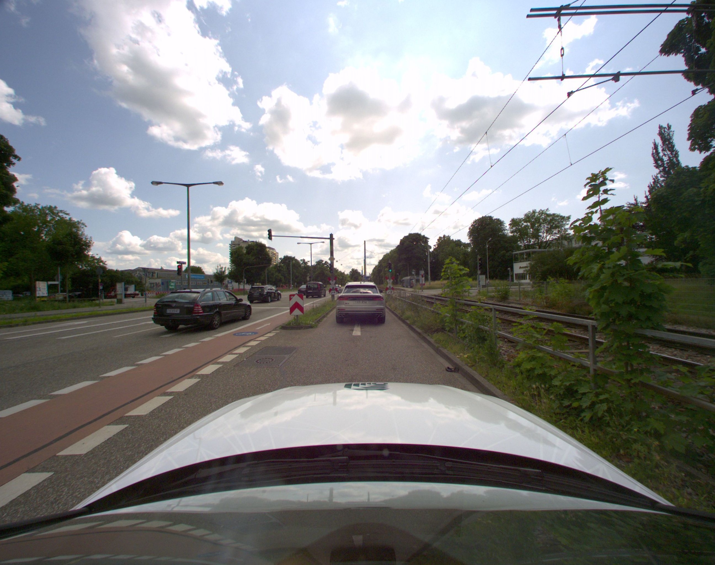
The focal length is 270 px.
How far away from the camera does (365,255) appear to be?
189 feet

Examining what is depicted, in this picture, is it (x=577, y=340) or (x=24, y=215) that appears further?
(x=24, y=215)

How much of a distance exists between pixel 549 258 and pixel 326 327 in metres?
22.2

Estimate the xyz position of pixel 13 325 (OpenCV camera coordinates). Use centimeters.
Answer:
(-1360, 170, 1043)

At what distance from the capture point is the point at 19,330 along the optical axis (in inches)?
386

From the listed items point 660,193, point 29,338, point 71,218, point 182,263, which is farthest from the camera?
point 71,218

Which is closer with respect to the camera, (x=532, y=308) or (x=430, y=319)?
(x=532, y=308)

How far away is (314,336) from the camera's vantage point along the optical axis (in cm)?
773

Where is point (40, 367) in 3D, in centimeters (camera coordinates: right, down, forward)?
(-605, 160, 503)

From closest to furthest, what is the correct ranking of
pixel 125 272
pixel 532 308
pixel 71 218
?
1. pixel 532 308
2. pixel 71 218
3. pixel 125 272

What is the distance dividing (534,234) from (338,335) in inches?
2863

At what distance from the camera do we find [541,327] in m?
3.66

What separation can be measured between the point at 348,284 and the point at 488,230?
216ft

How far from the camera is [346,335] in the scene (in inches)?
316

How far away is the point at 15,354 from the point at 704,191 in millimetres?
20711

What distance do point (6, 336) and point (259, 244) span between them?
177ft

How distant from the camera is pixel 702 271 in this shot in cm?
1030

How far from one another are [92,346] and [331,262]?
18351 millimetres

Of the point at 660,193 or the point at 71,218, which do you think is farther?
the point at 71,218

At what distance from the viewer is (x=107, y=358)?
5.61 metres

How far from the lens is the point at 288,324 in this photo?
957cm

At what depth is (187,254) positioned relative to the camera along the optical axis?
21.8 meters

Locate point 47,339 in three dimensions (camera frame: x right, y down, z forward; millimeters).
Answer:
(-9195, 1688, 7808)
